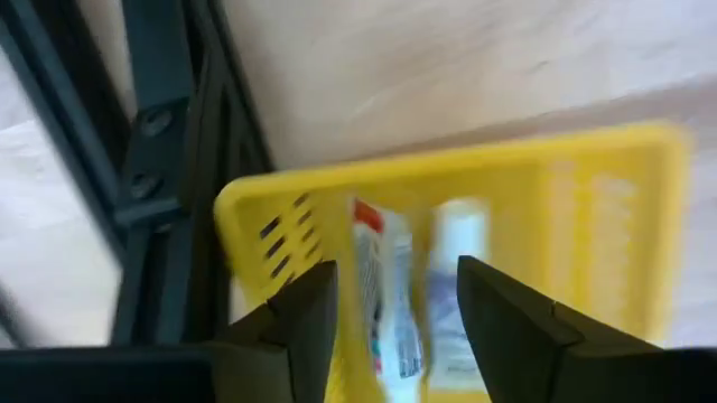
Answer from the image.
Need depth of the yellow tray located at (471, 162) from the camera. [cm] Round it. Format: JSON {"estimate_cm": 10}
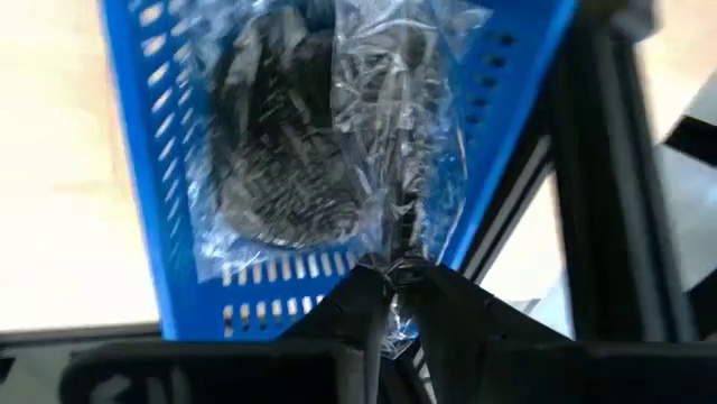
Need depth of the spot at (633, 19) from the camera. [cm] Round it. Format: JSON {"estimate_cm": 10}
